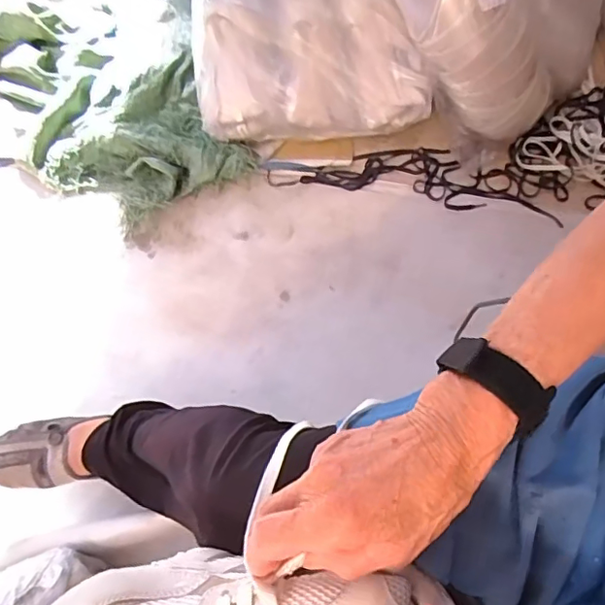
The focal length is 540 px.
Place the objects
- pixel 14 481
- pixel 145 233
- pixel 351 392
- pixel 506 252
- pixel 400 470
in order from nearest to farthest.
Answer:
pixel 400 470 < pixel 14 481 < pixel 351 392 < pixel 506 252 < pixel 145 233

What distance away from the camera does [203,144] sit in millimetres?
1046

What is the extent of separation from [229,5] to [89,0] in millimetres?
566

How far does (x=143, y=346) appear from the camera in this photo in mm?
888

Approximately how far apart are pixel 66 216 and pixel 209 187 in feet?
0.857

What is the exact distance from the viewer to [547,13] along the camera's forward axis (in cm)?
95.3

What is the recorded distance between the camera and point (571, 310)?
260mm

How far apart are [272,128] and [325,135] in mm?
101

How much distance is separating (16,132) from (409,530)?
1204mm

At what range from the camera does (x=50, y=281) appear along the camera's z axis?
99.5 centimetres

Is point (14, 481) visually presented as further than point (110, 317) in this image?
No

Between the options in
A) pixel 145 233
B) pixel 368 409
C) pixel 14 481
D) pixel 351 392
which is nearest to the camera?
pixel 368 409

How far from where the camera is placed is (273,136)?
1.091 meters

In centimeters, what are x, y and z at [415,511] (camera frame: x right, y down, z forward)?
(5.5, 10.2, 25.1)

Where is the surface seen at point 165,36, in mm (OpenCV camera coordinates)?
(-285, -577, 1337)

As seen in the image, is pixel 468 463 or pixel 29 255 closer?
pixel 468 463

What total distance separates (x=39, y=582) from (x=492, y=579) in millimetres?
490

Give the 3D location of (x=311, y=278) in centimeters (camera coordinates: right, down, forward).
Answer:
(2.1, -3.6, 91.2)

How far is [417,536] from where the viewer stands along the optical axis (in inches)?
10.04

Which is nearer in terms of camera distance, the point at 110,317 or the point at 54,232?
the point at 110,317

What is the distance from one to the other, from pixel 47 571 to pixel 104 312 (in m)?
0.434

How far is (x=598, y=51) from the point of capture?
43.25 inches

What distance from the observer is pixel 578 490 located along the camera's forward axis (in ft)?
0.938
